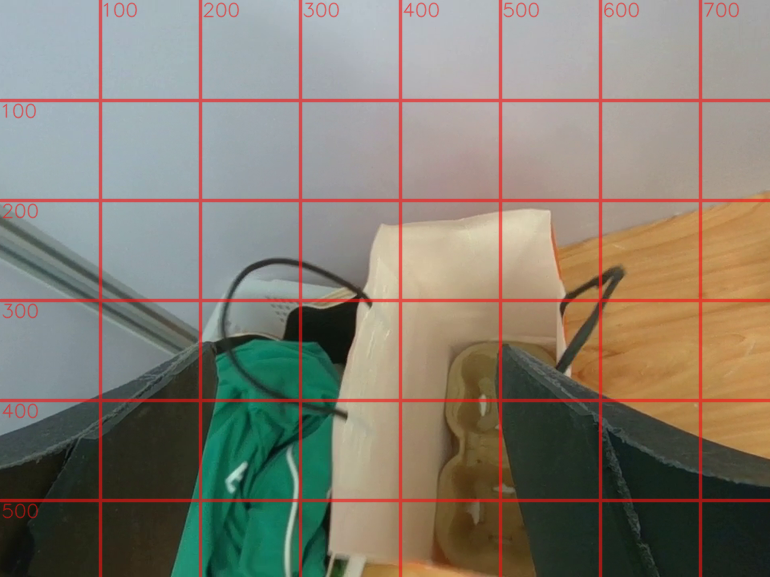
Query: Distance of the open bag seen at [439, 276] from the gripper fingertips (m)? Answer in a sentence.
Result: The separation between the fingertips and the open bag seen at [439, 276] measures 0.281 m.
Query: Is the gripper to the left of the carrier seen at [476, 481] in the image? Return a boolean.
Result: True
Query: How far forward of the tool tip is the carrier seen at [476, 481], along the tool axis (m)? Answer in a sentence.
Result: Measured along the approach axis, the fingertips are short of the carrier seen at [476, 481] by 0.090 m.
